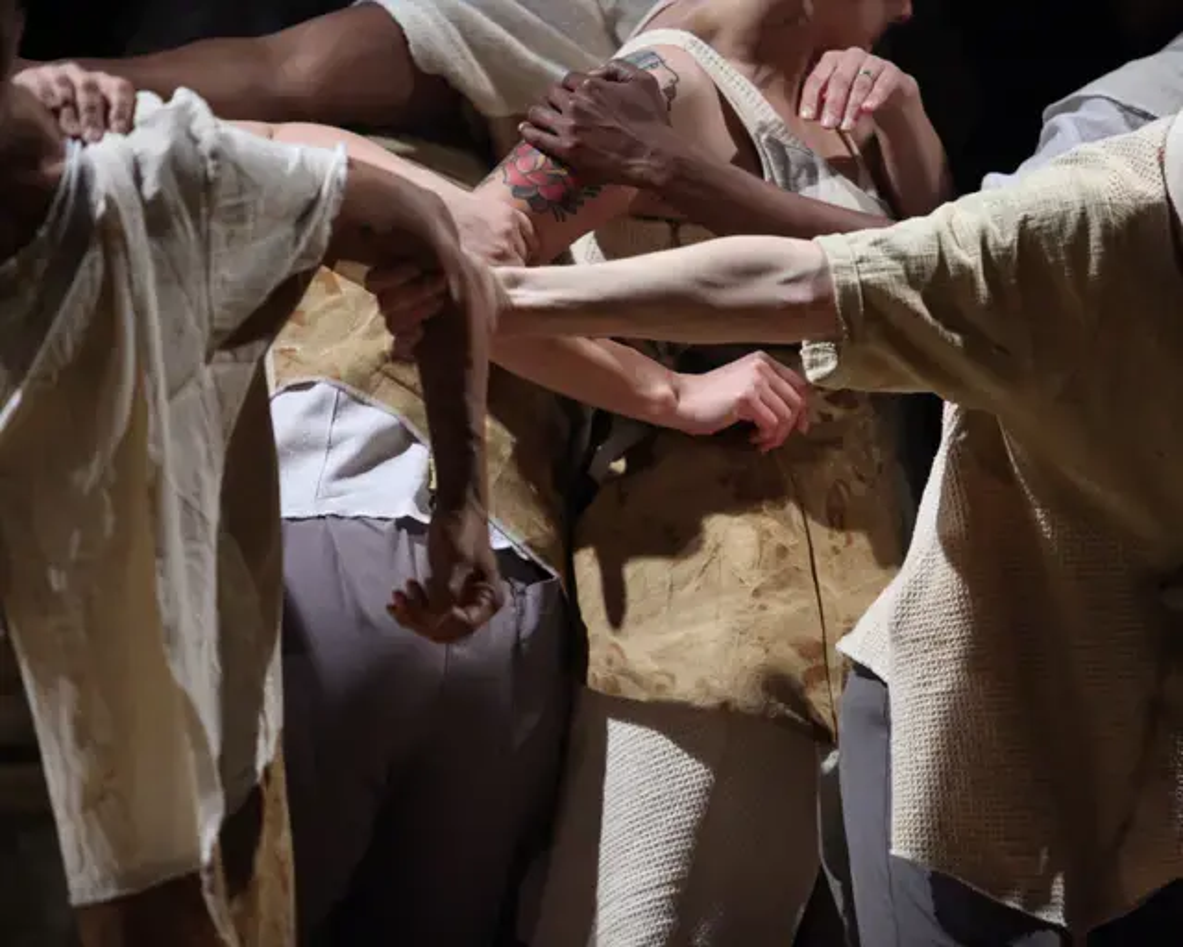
Input: How much distance lies between the sleeve cuff at (849, 320) and the textured knit sleeve at (978, 287), point to point? No need to be exact.
Output: Around 0.1 metres, point to point.
